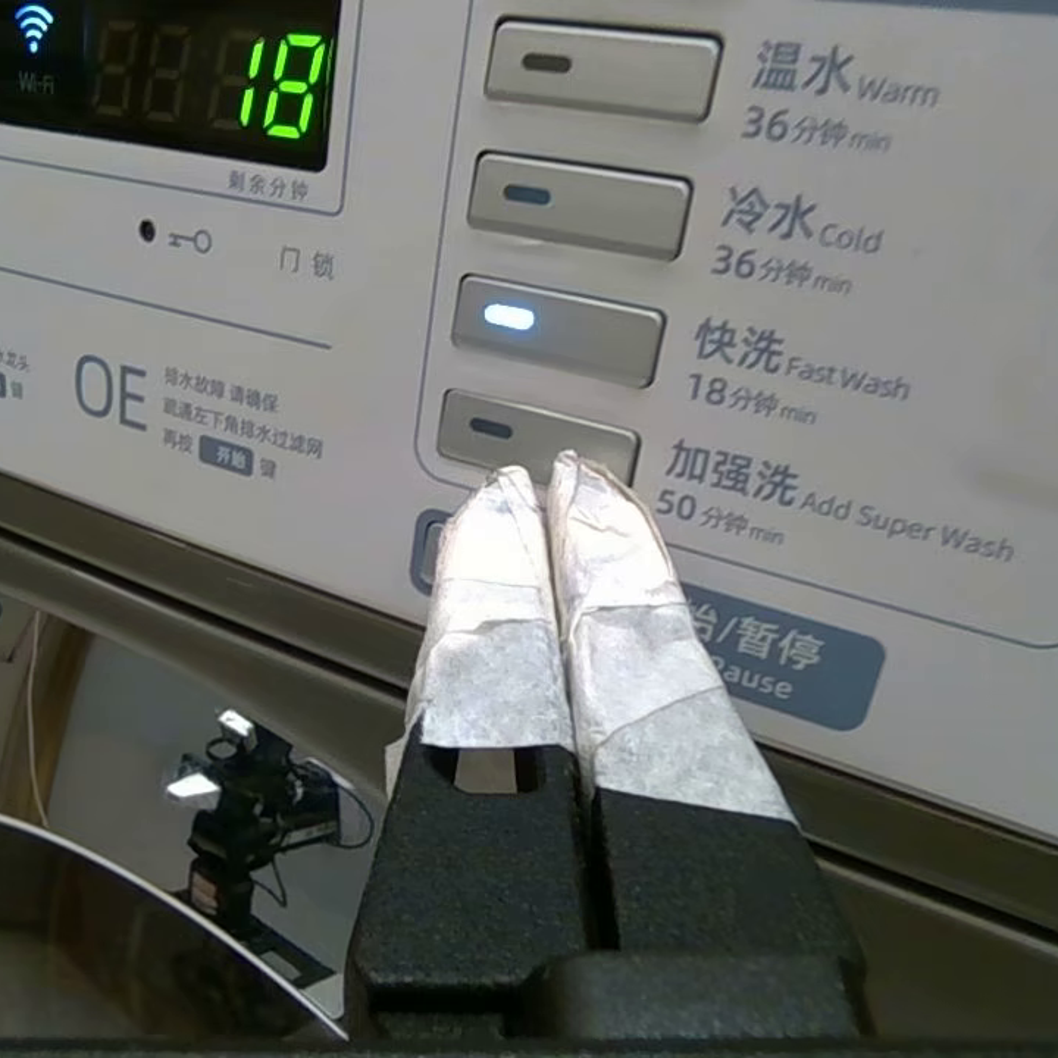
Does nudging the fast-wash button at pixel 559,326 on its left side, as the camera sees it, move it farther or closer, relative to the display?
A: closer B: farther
B
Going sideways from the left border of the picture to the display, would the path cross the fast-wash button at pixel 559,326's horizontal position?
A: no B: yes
A
